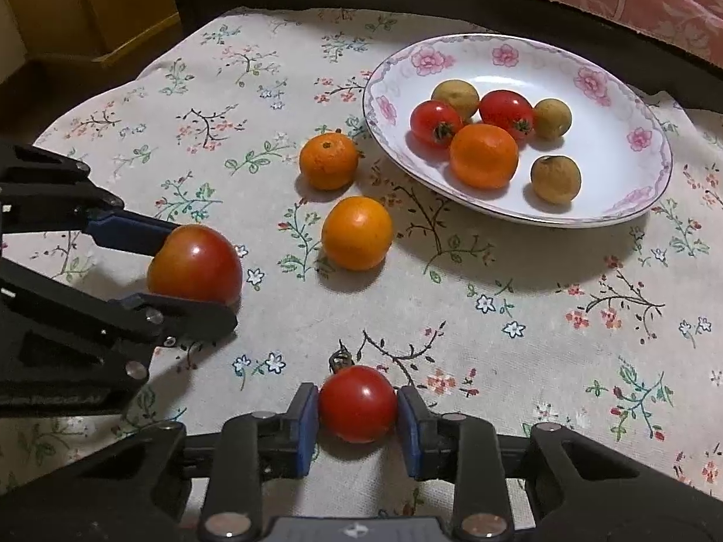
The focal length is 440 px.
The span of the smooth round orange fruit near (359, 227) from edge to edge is 3.1 centimeters.
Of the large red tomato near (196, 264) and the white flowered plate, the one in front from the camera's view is the large red tomato.
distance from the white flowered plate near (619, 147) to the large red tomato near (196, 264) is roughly 24.8 centimeters
